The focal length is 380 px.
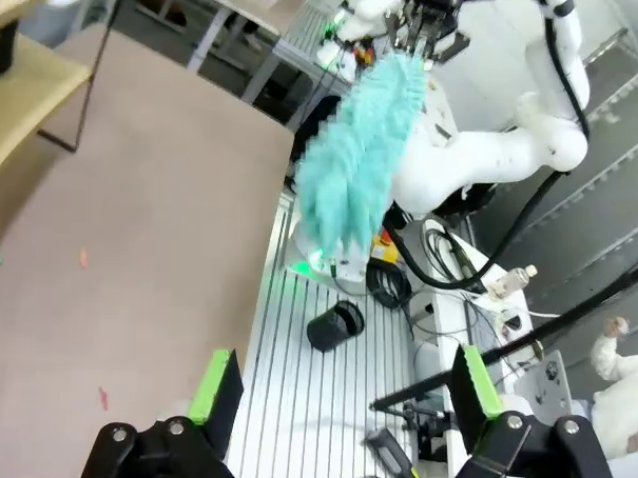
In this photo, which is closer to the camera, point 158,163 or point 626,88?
point 158,163

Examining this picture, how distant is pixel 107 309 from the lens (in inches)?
18.74

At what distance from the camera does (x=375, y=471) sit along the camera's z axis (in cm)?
64.9

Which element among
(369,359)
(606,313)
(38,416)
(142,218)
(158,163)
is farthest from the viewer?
(606,313)

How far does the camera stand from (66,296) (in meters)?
0.444

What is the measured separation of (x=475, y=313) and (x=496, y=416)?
0.978 metres

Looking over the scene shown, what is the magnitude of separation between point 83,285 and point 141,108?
46.9cm

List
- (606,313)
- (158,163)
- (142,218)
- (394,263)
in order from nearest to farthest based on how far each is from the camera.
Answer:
(142,218) → (158,163) → (394,263) → (606,313)

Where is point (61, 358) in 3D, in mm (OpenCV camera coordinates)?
(-331, 147, 393)

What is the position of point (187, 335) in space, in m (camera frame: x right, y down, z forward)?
(-0.198, 0.142, 0.533)

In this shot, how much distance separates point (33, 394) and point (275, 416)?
1.450 feet

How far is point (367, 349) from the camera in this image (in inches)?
34.87

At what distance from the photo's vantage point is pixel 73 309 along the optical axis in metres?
0.441

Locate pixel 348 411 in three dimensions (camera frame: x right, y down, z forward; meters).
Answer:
(0.061, 0.360, 0.739)

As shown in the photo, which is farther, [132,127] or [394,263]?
[394,263]

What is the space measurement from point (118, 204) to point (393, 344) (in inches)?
28.12

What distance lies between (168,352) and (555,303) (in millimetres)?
2104

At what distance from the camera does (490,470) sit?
0.239ft

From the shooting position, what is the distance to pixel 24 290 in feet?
1.329

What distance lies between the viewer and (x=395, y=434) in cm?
73.3

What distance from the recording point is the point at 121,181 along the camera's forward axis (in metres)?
0.620

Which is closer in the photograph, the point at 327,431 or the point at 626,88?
the point at 327,431

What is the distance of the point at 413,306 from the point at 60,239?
837 millimetres
